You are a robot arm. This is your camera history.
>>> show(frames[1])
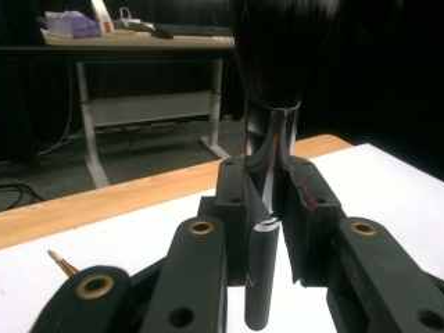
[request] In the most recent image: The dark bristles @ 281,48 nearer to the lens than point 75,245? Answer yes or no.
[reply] yes
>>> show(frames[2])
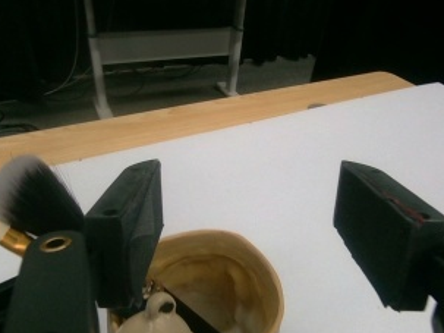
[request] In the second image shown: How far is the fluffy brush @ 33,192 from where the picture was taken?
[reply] About 10.2 cm from the camera.
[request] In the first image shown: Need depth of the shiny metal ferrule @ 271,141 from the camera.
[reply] Somewhere near 8.5 cm.
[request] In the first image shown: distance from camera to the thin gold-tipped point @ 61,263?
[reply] Roughly 31.7 cm.
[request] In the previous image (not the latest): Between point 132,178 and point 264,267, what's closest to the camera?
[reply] It looks like point 264,267 is nearer.
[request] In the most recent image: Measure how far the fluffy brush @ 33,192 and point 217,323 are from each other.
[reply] It comes to 14.1 cm.
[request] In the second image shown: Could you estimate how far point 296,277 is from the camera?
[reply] It's roughly 23.4 cm from the lens.
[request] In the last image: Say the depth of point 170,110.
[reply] It's roughly 43.4 cm from the lens.
